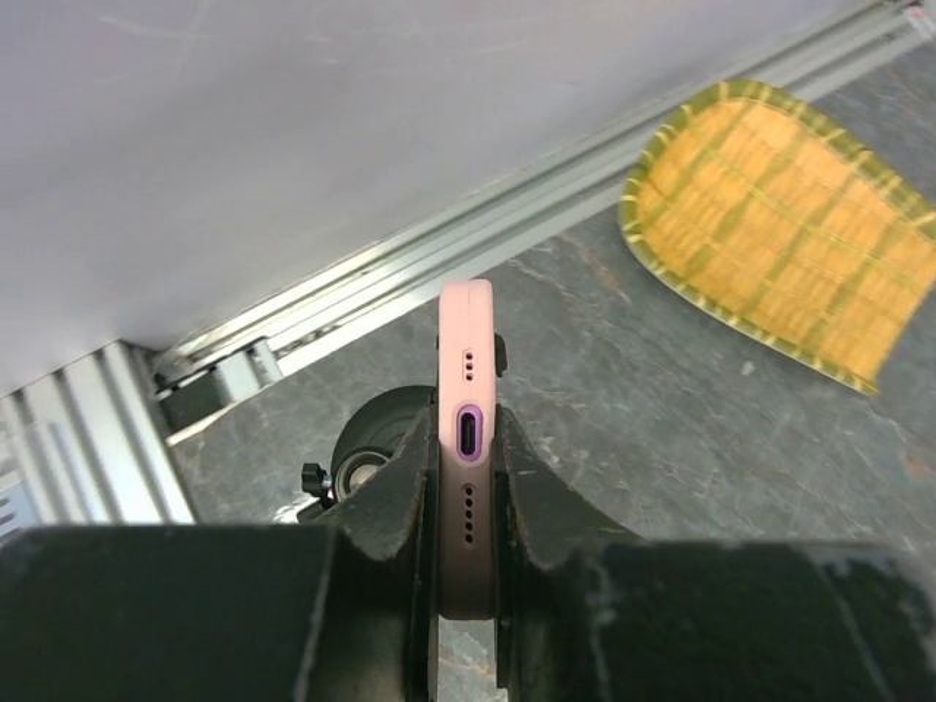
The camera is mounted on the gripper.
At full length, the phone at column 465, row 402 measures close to 0.071 metres.
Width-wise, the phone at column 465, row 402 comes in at 0.010 metres.
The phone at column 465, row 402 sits 0.122 metres from the camera.
